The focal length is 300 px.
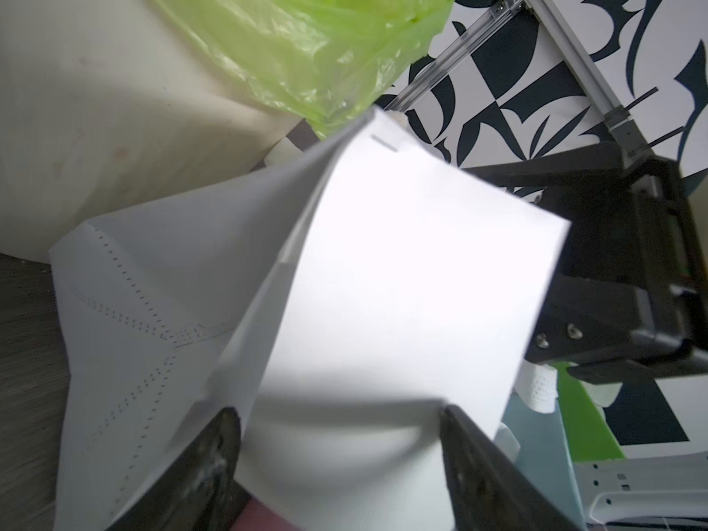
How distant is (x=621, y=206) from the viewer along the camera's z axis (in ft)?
0.47

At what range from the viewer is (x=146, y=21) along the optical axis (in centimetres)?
7.9

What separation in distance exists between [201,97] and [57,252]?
0.16m

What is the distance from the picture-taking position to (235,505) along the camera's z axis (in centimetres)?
22.2

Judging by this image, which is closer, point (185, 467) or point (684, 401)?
point (185, 467)

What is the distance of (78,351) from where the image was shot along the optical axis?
0.19m

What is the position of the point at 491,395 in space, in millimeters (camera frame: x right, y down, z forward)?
(43, 38, 97)

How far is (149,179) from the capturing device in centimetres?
14.3

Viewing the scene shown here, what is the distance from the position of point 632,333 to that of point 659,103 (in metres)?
0.73

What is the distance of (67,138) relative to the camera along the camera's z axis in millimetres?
110

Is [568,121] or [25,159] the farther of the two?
[568,121]

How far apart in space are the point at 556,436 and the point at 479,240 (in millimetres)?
197

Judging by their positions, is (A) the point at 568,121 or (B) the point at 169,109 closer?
(B) the point at 169,109

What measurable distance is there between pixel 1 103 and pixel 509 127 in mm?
830

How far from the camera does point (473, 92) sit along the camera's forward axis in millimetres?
746

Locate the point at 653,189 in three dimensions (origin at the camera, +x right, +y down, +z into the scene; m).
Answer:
(0.135, -0.032, 0.142)

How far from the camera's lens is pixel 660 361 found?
12.5 centimetres

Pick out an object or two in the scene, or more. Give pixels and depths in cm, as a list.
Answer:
- takeout receipt (398, 285): 8.2 cm
